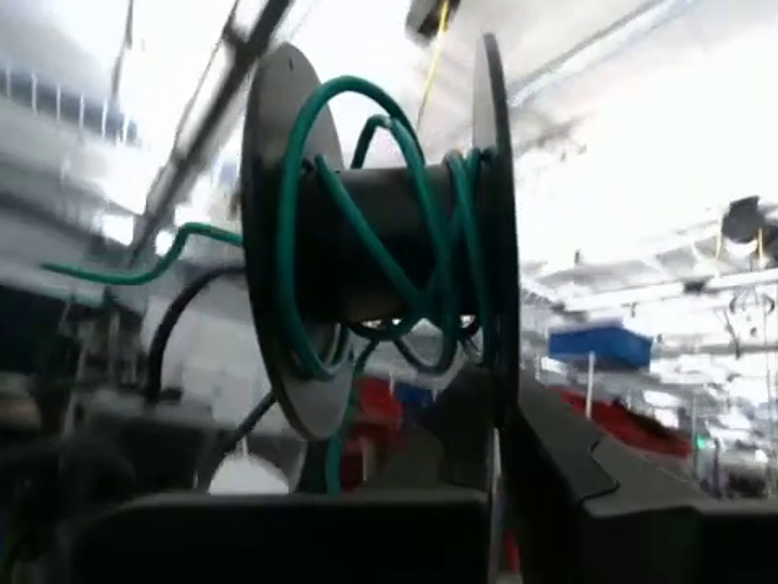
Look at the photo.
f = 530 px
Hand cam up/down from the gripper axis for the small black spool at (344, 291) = up
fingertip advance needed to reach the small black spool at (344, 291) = 0.9 cm
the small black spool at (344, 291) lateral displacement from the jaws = left: 3.2 cm
